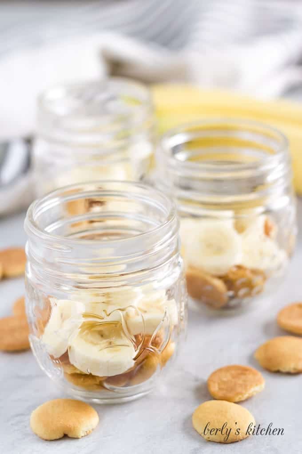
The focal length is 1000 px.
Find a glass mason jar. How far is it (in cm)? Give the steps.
Position in the image: (105, 288)
Edge pixels: (102, 183), (108, 401)
Size in pixels = √((108 - 102)² + (401 - 183)²) = 218 px
Physical size ≈ 10.6 cm
Distance = focal length · physical size / size in pixels = 1000 · 10.6 / 218 = 48.6 cm
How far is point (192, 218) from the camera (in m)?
0.569
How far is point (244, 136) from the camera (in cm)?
61.9
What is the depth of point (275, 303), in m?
0.598
